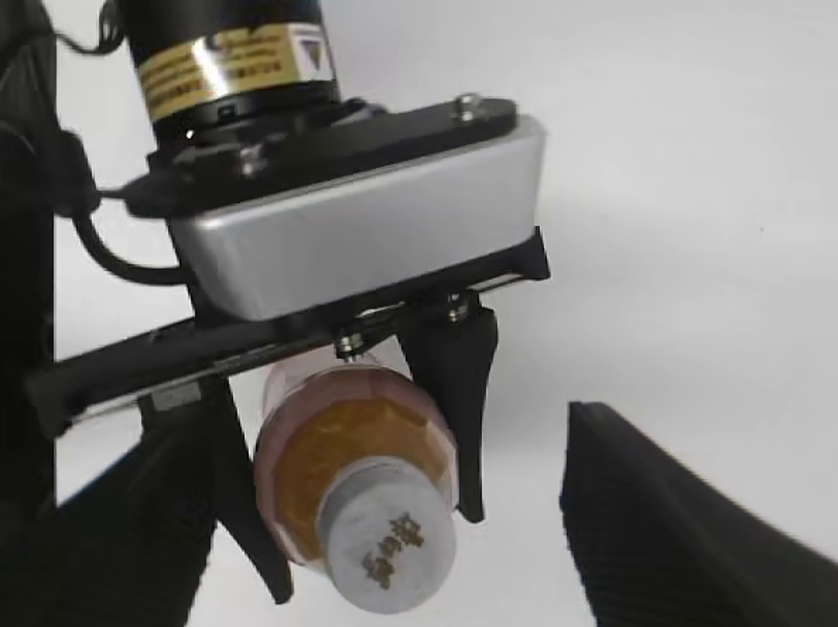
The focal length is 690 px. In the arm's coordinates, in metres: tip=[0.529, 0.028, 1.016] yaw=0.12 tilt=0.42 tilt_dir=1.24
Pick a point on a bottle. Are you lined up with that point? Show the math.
Bottle: at (356, 472)
Spot straight below the gripper: (337, 388)
Error right in the picture ≈ -0.001 m
Error up in the picture ≈ -0.014 m
Picture right, in the arm's axes = (cos(yaw), sin(yaw)) = (cos(0.12), sin(0.12)) = (0.993, 0.120)
Picture up, in the arm's axes = (-sin(yaw), cos(yaw)) = (-0.120, 0.993)
Move = error right × picture right + error up × picture up = -0.001 × (0.993, 0.120) + (-0.014) × (-0.120, 0.993) = (0.001, -0.014) m
New position = tip + move = (0.529, 0.028) + (0.001, -0.014) = (0.530, 0.014) m
Distance to move = √(0.001² + (-0.014)²) = 0.014 m
Lined up (within 0.02 m)? 0.014 < 0.02, so yes
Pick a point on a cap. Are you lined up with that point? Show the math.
Cap: at (385, 521)
Spot straight below the gripper: (337, 388)
Error right in the picture ≈ 0.004 m
Error up in the picture ≈ -0.021 m
Picture right, in the arm's axes = (cos(yaw), sin(yaw)) = (cos(0.12), sin(0.12)) = (0.993, 0.120)
Picture up, in the arm's axes = (-sin(yaw), cos(yaw)) = (-0.120, 0.993)
Move = error right × picture right + error up × picture up = 0.004 × (0.993, 0.120) + (-0.021) × (-0.120, 0.993) = (0.006, -0.020) m
New position = tip + move = (0.529, 0.028) + (0.006, -0.020) = (0.535, 0.008) m
Distance to move = √(0.006² + (-0.020)²) = 0.021 m
Lined up (within 0.02 m)? 0.021 ≥ 0.02, so no
